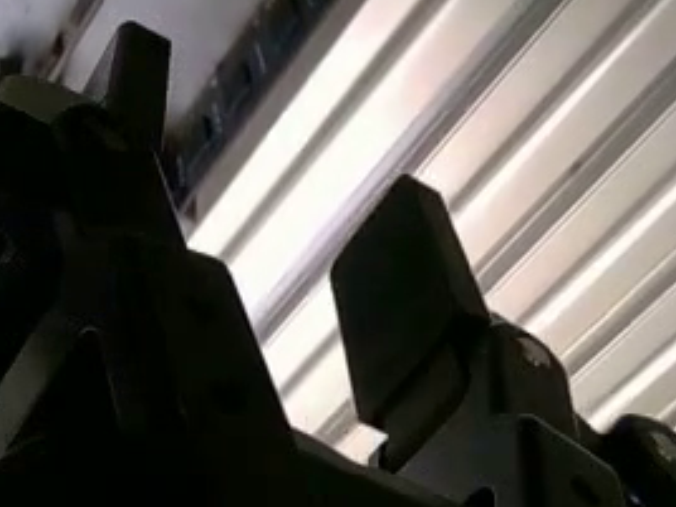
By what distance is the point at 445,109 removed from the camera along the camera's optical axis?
0.771ft

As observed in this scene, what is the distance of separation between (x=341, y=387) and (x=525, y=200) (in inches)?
2.92

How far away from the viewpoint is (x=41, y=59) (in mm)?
208

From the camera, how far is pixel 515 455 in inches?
3.94

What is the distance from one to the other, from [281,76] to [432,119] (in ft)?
0.180

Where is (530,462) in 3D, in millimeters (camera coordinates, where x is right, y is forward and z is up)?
(18, 98, -20)

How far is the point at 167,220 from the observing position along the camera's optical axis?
10.7cm

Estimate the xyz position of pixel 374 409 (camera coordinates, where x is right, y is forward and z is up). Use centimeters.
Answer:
(0.5, 13.5, -2.1)

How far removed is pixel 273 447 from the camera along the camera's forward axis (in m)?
0.078

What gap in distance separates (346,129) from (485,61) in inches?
1.38

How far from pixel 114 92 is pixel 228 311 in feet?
0.148

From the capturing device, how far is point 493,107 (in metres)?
0.236

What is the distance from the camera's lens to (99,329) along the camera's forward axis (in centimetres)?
8.9

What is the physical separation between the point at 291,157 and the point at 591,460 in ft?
0.475

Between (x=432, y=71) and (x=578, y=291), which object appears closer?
(x=432, y=71)

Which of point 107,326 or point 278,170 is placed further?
point 278,170

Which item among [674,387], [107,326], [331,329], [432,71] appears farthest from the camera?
[674,387]

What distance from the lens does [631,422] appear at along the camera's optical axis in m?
0.124

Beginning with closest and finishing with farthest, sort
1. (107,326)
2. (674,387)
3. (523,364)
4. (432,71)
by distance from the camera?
(107,326) < (523,364) < (432,71) < (674,387)

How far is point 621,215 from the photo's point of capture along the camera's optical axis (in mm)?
258

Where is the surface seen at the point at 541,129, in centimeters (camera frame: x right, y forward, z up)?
(4.7, 24.1, 2.9)

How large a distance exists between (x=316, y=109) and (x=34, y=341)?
5.53 inches
